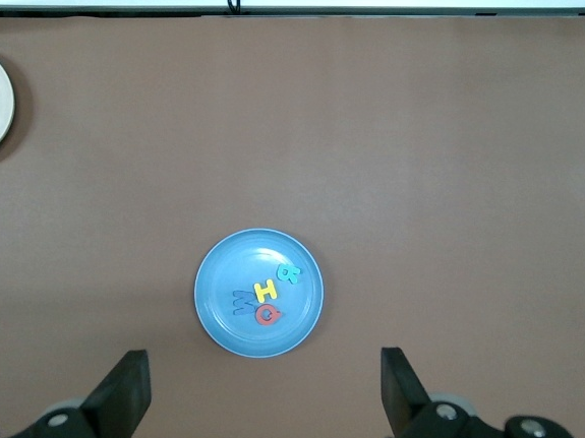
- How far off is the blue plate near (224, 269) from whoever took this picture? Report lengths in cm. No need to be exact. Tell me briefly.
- 62 centimeters, roughly.
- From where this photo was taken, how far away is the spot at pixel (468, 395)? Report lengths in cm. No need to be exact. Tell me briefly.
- Approximately 64 centimeters.
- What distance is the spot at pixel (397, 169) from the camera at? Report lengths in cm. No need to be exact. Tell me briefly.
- The camera is 65 centimeters from the spot at pixel (397, 169).
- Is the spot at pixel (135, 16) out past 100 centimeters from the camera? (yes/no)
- No.
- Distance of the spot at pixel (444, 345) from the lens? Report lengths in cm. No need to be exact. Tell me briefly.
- 64 centimeters, roughly.
